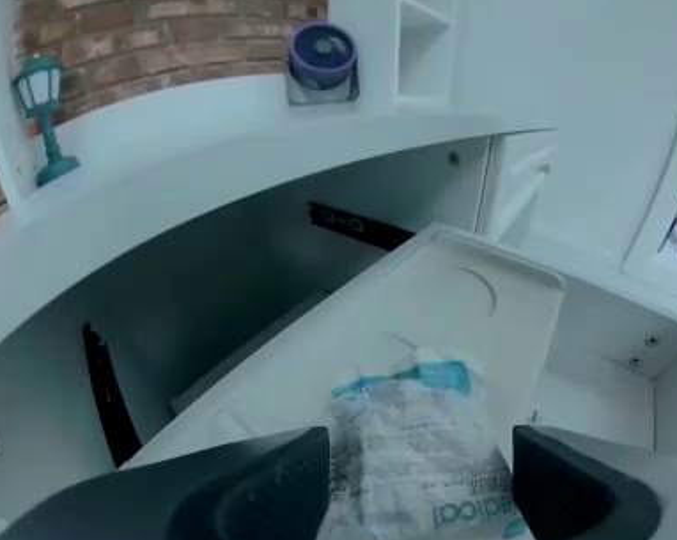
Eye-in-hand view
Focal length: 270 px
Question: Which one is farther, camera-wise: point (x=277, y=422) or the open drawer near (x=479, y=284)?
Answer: open drawer near (x=479, y=284)

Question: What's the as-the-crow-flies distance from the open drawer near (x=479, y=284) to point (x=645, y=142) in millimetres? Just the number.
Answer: 910

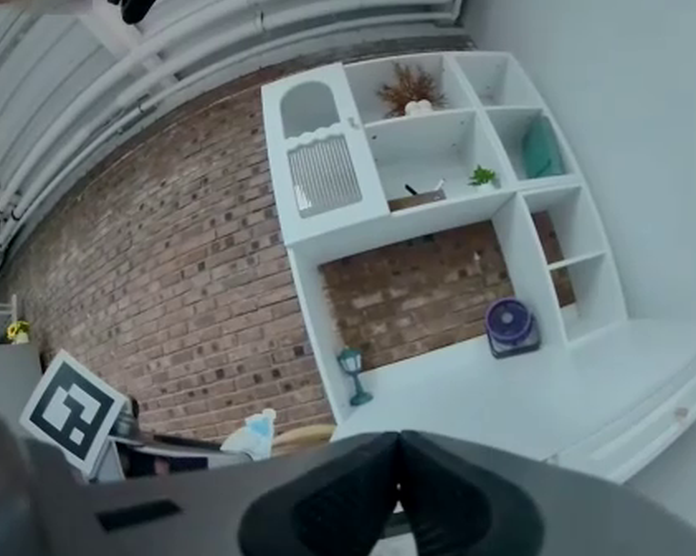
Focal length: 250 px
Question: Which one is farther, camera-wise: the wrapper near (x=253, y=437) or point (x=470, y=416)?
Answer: point (x=470, y=416)

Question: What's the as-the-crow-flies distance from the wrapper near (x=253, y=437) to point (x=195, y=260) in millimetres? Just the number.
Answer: 1085

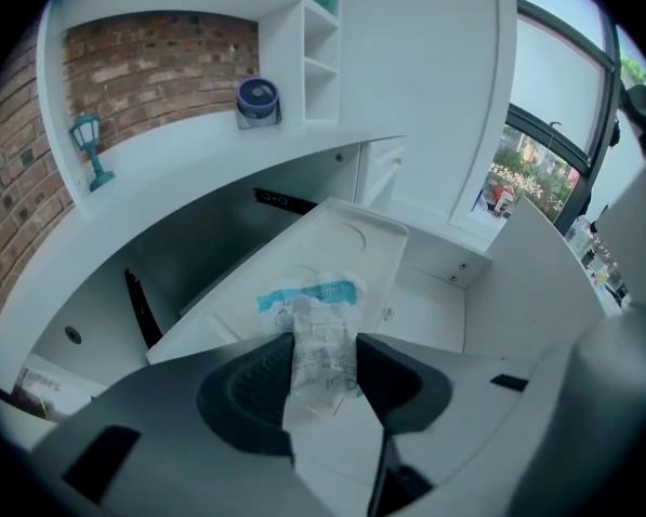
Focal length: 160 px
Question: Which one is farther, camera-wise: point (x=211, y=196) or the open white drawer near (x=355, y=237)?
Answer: point (x=211, y=196)

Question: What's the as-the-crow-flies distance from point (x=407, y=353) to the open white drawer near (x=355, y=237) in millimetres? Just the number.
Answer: 176

